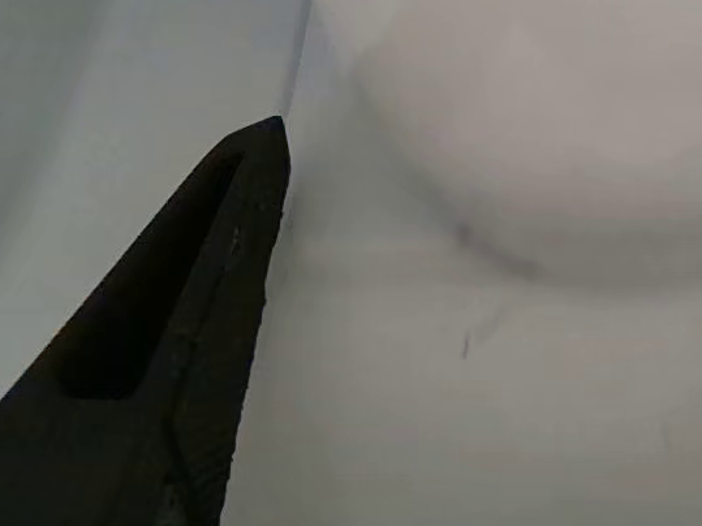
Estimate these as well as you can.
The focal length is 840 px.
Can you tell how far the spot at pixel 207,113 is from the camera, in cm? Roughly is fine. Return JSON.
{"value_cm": 15}
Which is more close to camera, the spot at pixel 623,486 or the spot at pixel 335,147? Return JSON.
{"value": "spot at pixel 623,486"}
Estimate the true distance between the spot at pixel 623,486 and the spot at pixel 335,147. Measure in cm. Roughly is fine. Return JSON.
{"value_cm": 7}
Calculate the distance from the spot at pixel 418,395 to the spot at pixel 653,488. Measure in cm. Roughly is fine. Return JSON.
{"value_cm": 3}
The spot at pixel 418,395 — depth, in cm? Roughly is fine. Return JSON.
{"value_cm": 12}
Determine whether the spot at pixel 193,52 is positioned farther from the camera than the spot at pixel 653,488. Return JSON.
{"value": true}
